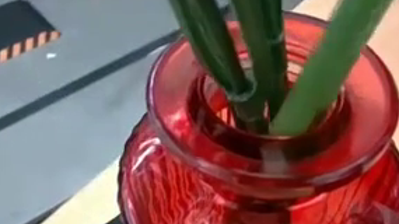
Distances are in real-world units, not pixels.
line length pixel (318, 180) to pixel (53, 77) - 2.1 m
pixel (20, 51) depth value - 2.2 m
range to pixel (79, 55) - 2.1 m
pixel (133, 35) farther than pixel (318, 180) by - 2.2 m
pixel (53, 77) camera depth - 2.0 m
